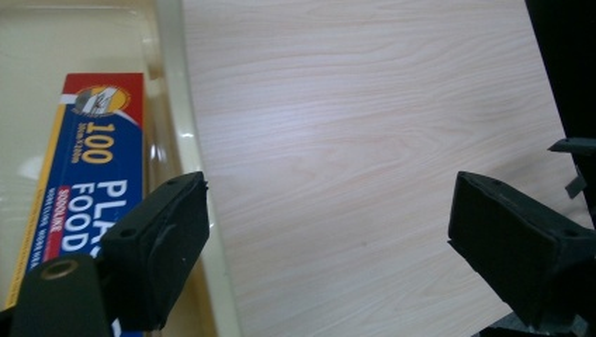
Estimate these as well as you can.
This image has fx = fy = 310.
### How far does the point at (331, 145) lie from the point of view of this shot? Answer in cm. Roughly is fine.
34

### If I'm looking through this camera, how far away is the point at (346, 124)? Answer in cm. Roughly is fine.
35

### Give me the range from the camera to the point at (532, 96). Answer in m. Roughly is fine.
0.46

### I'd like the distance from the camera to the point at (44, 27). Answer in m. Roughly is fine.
0.26

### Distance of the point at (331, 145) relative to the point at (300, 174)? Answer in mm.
49

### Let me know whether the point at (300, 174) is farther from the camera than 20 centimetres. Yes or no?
yes

